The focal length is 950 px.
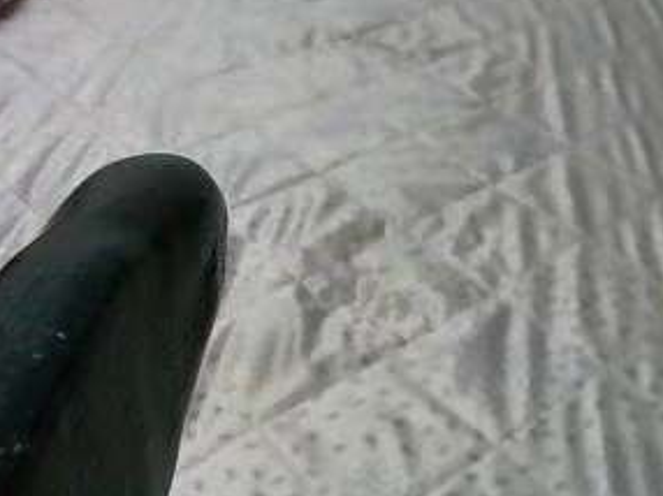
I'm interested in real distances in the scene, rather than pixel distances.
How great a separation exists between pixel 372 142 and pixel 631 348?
302 mm

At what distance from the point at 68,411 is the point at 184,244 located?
0.090ft

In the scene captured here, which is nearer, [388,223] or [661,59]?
[388,223]

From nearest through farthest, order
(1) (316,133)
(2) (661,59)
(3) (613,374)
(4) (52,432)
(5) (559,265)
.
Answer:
(4) (52,432), (3) (613,374), (5) (559,265), (1) (316,133), (2) (661,59)

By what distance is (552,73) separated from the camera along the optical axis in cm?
90.7

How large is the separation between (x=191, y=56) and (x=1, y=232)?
0.964 feet

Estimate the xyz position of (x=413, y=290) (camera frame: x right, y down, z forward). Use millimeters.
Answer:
(58, 30, 659)

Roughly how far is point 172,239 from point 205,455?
482mm

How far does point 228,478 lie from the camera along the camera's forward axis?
0.540 m

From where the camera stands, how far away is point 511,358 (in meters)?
0.607

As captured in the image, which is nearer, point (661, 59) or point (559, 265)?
point (559, 265)

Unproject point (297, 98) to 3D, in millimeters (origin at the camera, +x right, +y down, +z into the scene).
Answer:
(-30, -138, 868)

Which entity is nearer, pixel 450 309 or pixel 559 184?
pixel 450 309

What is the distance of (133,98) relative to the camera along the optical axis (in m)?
0.869

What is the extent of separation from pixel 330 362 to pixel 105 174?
20.36 inches

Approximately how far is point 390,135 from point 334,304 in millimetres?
221

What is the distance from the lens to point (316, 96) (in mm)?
872

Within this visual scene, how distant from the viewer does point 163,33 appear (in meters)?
0.969

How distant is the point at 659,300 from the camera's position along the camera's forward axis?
645mm

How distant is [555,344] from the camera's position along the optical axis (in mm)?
615

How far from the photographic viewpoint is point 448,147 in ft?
2.637

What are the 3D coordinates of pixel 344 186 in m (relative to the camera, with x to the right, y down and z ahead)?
(0.011, -0.050, 0.758)

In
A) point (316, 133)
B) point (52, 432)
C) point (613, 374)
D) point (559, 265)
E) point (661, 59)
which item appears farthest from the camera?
point (661, 59)
